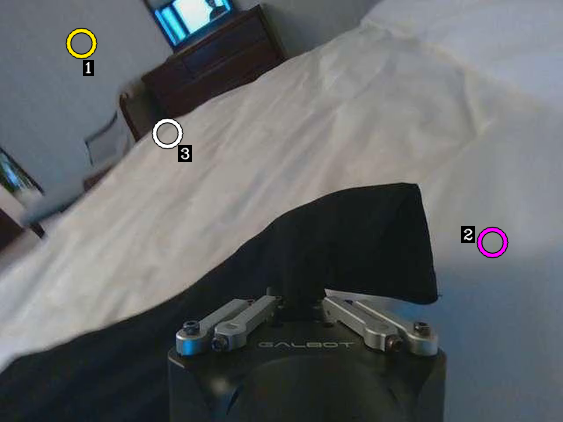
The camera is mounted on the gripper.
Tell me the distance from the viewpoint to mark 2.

The depth is 25.8cm.

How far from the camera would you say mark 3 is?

141.1cm from the camera.

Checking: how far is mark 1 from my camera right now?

319.3cm, roughly.

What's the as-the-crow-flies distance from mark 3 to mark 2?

roughly 135.2cm

